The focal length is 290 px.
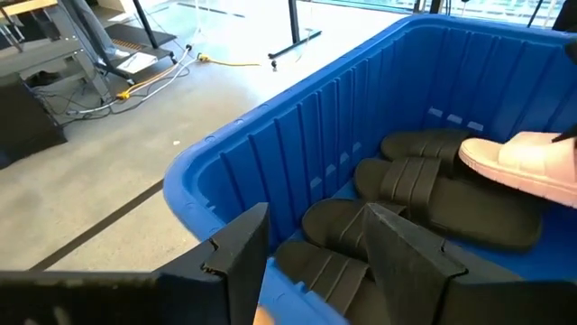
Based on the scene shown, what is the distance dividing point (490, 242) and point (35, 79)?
3210 mm

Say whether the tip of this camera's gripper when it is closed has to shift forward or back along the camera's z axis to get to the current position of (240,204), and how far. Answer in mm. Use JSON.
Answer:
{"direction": "forward", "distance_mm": 187}

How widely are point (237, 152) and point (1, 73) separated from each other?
2721 millimetres

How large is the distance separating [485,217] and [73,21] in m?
3.06

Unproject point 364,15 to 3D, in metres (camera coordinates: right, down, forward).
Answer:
(0.903, -1.839, 3.562)

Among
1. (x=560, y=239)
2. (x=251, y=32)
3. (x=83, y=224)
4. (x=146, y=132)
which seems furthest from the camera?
(x=251, y=32)

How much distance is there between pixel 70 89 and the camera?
2498 mm

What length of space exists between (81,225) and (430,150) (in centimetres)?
179.2

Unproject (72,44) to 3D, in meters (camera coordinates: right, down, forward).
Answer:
(-1.717, -0.948, 2.263)

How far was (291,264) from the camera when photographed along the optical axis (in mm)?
332

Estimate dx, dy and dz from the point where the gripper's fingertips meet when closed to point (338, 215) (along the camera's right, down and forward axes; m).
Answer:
(0.050, 0.044, 0.263)

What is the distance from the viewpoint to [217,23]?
385.4 centimetres

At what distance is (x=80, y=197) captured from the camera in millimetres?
1731

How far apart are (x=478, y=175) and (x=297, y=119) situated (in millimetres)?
281

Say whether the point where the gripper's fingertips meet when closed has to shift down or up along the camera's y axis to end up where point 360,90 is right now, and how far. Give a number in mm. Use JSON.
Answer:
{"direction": "up", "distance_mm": 118}

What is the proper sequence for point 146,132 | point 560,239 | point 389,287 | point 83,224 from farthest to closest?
point 146,132 → point 83,224 → point 560,239 → point 389,287

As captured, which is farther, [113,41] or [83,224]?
[113,41]

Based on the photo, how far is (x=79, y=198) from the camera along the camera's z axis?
5.662 ft

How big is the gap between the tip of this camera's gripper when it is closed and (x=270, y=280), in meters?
0.07

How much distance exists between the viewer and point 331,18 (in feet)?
11.90

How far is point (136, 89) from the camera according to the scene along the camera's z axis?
2.71 metres

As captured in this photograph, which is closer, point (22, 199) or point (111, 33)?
point (22, 199)

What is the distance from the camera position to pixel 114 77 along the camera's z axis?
281.3cm

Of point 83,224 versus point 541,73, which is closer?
point 541,73

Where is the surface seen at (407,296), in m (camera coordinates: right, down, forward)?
(0.030, 0.033, 0.074)

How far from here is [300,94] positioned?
311mm

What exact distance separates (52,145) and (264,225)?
275.3cm
